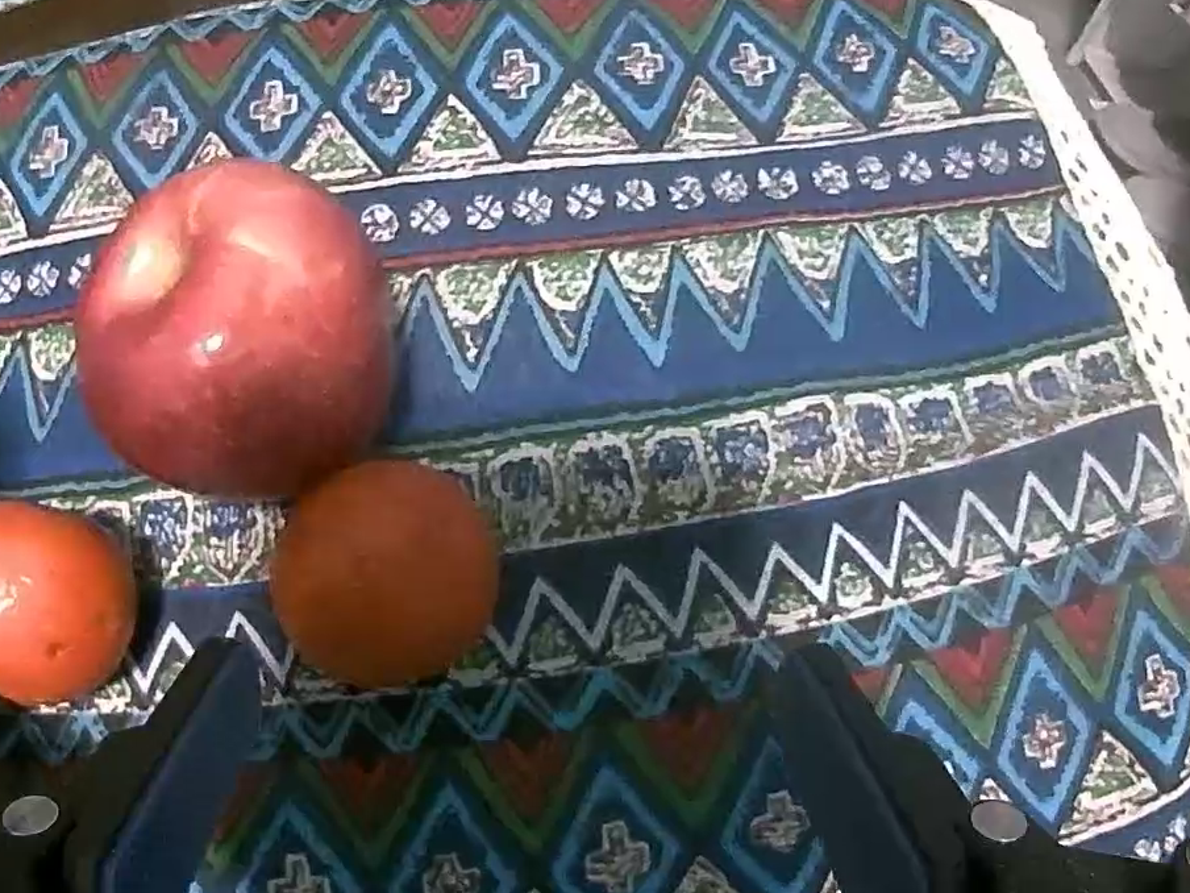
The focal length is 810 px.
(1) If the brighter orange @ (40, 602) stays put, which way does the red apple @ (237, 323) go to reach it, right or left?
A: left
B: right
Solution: A
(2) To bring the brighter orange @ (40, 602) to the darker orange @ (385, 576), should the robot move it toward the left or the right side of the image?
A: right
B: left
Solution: A
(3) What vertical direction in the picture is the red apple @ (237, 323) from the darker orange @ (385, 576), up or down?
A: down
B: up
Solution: B
